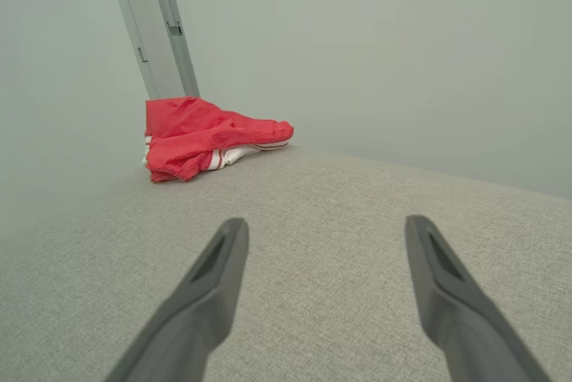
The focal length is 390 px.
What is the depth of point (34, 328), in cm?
31.5
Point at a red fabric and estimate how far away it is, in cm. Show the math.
Pixel: (193, 129)
Edges: (151, 140), (292, 133)
Apparent size = sqrt((292 - 151)^2 + (140 - 133)^2) = 141 px
Real size ≈ 19.9 cm
Distance = focal length * real size / apparent size = 390 * 19.9 / 141 = 55.0 cm
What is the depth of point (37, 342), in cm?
30.2
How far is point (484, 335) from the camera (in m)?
0.07
